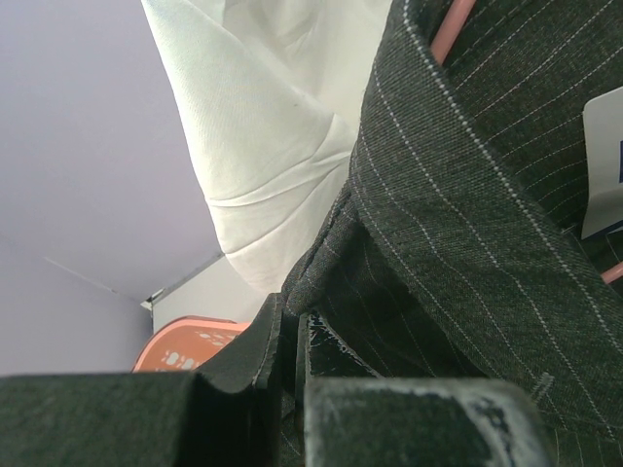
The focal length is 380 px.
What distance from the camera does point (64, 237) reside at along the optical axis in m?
0.650

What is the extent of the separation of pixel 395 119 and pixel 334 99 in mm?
191

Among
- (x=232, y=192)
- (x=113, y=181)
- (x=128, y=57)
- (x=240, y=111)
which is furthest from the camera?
(x=113, y=181)

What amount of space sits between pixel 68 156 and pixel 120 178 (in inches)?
3.04

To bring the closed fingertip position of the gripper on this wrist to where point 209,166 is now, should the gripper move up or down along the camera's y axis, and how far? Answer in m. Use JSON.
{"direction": "up", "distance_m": 0.062}

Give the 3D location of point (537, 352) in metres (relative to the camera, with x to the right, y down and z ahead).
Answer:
(0.048, 0.025, 0.081)

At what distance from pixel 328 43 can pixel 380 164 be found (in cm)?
19.3

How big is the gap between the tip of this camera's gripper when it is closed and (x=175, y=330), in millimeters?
332

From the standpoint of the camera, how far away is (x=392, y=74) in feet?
0.222

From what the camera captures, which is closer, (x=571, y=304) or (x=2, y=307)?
(x=571, y=304)

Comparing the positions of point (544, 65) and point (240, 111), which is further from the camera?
point (240, 111)

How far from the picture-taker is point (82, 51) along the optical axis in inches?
19.20

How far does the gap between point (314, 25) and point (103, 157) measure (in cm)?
48.5

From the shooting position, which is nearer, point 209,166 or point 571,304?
point 571,304

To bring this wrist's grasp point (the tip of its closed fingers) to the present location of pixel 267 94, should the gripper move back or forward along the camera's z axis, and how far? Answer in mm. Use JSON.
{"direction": "forward", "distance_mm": 35}

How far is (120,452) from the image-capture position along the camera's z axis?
29mm

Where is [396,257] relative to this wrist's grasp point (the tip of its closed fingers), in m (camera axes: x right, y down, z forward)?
(0.027, -0.020, -0.060)

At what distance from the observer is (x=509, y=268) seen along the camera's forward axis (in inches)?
2.89

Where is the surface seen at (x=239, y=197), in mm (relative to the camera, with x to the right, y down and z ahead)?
(-42, -22, 210)

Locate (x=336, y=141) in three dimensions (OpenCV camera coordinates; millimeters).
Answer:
(11, -54, 215)

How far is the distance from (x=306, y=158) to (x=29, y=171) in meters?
0.557

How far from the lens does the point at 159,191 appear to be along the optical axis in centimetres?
65.0

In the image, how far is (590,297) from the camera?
0.068 metres

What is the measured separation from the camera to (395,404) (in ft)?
0.103

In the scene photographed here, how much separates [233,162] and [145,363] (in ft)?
1.090

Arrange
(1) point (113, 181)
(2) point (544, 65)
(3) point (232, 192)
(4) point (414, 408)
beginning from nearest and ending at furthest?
1. (4) point (414, 408)
2. (2) point (544, 65)
3. (3) point (232, 192)
4. (1) point (113, 181)

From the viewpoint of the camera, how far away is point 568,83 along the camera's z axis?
109mm
